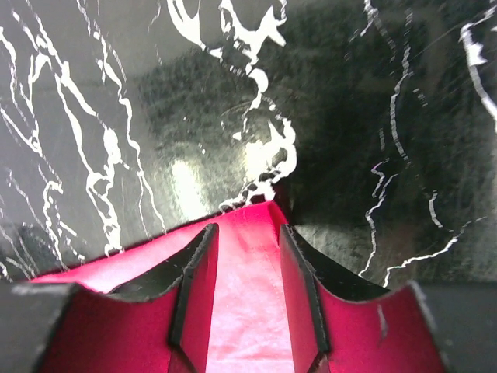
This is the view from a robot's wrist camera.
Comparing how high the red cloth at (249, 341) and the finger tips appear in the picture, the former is lower.
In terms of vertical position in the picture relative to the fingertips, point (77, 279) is further down.
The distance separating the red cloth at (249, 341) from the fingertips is 3.8 inches.
